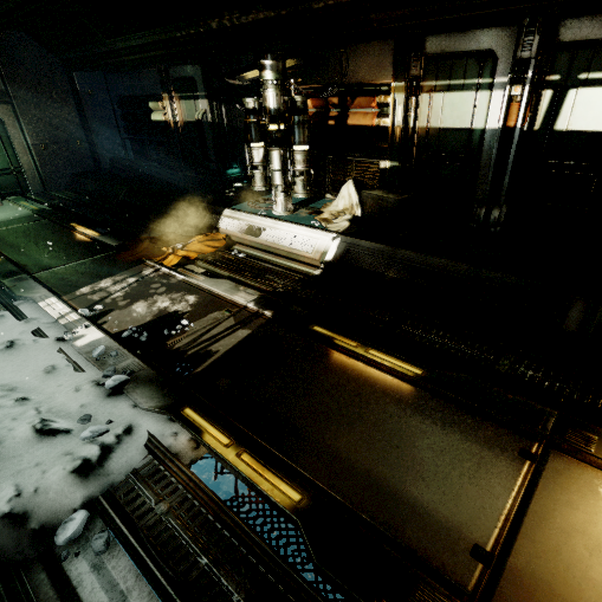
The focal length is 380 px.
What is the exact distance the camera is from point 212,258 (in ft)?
21.6

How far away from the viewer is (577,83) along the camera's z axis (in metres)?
4.82

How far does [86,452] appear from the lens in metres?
2.80

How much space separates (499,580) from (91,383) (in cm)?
357

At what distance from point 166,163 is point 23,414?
1053cm

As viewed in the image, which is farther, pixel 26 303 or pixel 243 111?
pixel 243 111

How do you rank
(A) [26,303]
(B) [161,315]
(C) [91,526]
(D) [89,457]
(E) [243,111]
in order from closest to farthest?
1. (C) [91,526]
2. (D) [89,457]
3. (B) [161,315]
4. (A) [26,303]
5. (E) [243,111]

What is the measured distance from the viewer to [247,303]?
16.4ft

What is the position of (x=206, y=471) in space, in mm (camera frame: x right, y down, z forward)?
(-1406, 2563, 5599)

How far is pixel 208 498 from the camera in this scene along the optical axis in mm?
2537

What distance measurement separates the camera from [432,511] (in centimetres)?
237

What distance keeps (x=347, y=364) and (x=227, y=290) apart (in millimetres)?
2323

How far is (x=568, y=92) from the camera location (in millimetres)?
4917

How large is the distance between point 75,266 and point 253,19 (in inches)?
197

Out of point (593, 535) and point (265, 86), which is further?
point (265, 86)

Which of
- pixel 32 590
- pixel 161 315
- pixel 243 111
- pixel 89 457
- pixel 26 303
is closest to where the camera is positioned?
pixel 32 590

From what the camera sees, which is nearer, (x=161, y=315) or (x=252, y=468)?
(x=252, y=468)

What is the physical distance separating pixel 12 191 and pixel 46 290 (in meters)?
8.28

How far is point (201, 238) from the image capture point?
282 inches

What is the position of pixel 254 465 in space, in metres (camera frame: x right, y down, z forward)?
(-0.33, 1.22, 2.74)

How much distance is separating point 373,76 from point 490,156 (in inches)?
96.7

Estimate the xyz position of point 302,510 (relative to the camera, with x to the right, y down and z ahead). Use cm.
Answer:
(1, 137, 240)

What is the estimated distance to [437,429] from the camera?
2977 millimetres
